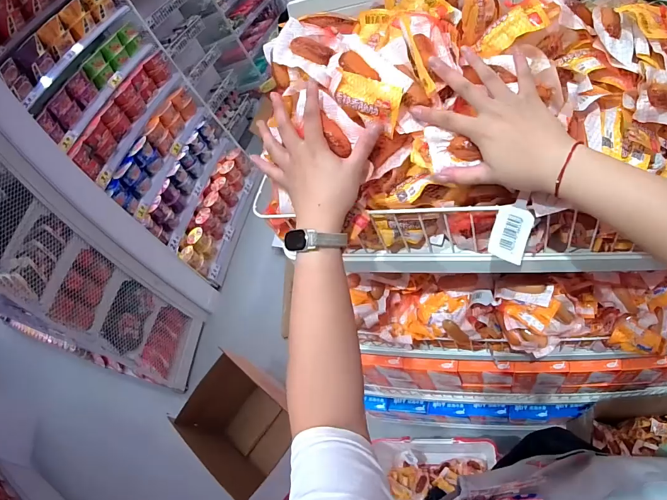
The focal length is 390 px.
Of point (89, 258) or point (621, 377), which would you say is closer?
point (621, 377)

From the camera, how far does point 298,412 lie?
395 millimetres

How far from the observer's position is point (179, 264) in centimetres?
196.0

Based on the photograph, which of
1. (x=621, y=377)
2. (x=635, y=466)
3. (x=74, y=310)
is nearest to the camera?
(x=635, y=466)

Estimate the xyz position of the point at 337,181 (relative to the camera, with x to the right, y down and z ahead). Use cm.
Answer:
(0.4, -7.2, 40.6)

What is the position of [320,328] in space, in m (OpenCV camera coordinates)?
(-0.014, 0.080, 0.395)

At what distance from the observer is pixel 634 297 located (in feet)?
1.61

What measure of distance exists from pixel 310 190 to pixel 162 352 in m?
1.80

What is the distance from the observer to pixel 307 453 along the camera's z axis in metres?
0.34

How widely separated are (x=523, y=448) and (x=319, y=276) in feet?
1.53

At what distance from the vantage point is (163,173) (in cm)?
190.2

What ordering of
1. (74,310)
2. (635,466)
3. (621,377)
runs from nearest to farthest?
(635,466)
(621,377)
(74,310)

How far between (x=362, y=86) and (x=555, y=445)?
62.4cm

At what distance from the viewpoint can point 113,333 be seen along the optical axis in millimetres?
1564

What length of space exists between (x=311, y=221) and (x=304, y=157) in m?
0.07

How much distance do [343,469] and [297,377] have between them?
115 millimetres

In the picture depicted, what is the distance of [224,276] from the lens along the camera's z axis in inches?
87.07

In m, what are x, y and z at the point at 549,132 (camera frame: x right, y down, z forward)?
(0.193, -0.108, 0.302)

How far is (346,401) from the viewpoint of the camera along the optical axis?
1.283 ft

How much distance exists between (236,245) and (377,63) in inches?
79.81

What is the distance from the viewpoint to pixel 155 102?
1789mm

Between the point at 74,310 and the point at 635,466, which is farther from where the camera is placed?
the point at 74,310
